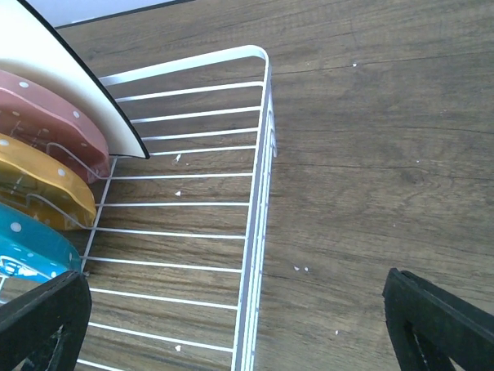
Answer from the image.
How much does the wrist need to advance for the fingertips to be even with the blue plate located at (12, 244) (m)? About 0.116 meters.
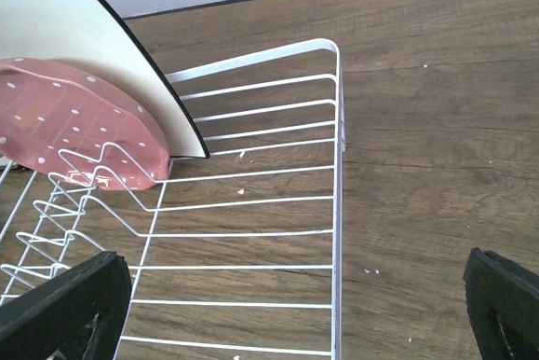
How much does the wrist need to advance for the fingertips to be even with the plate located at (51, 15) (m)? About 0.227 meters.
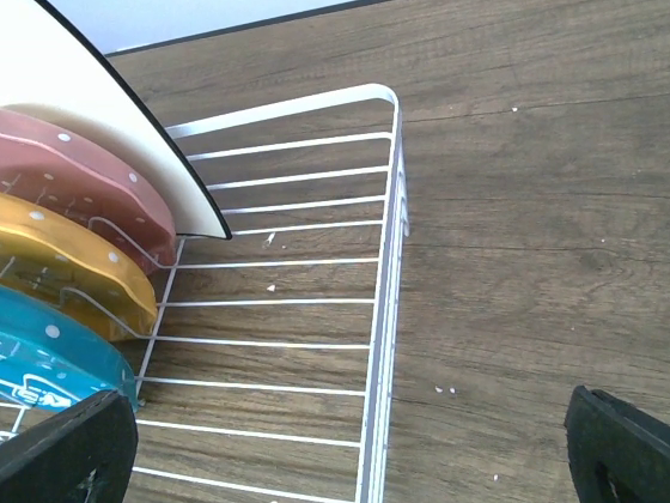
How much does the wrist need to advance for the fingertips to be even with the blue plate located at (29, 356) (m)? About 0.139 meters.
